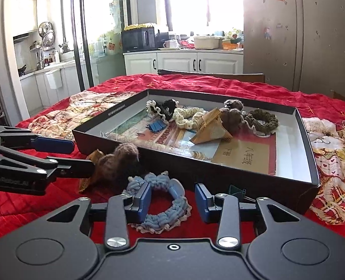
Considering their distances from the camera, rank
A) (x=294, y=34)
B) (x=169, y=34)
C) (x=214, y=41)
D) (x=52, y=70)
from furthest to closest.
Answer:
(x=52, y=70), (x=169, y=34), (x=214, y=41), (x=294, y=34)

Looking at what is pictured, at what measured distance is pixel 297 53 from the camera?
101.1 cm

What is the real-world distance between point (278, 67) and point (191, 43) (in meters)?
1.021

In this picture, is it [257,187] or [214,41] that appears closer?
[257,187]

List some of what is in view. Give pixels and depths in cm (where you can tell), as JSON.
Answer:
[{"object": "brown fuzzy scrunchie", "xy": [121, 162], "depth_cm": 18.2}, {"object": "black shallow box", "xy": [225, 174], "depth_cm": 16.8}, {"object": "dark binder clip", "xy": [236, 191]}, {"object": "blue scrunchie", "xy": [161, 209], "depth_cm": 17.5}]

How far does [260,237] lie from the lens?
55 mm

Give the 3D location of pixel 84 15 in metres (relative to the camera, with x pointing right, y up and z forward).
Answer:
(-0.900, 1.279, 1.489)

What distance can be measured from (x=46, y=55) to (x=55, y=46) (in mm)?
262

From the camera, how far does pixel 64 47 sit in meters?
2.944

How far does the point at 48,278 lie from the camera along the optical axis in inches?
1.26

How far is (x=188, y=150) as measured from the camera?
25.8cm

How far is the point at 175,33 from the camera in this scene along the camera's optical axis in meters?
1.936

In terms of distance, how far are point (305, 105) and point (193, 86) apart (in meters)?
0.313

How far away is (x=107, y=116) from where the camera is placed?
0.324 meters

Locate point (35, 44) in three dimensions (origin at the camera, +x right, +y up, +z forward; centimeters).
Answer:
(-277.6, 194.8, 275.5)

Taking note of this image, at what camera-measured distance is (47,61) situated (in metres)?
2.932

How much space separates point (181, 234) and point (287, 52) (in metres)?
1.381

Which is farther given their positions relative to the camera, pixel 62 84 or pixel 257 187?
pixel 62 84
